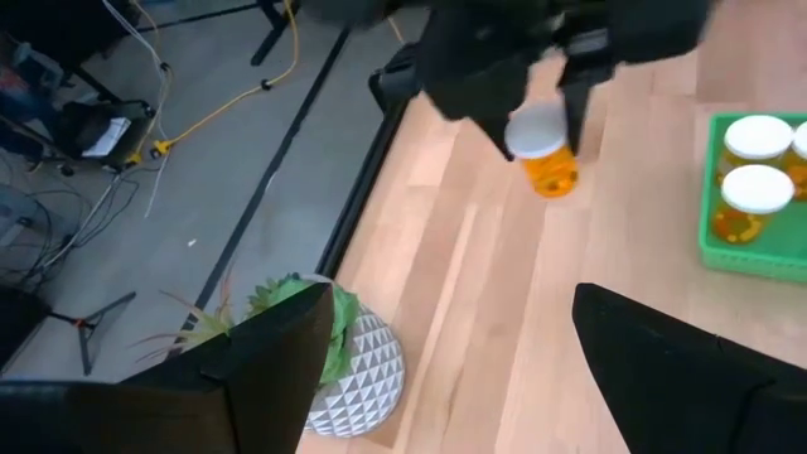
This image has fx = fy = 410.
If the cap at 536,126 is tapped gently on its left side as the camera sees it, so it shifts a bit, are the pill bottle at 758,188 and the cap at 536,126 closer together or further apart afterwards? closer together
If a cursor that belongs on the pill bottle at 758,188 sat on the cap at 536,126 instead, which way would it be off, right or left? left
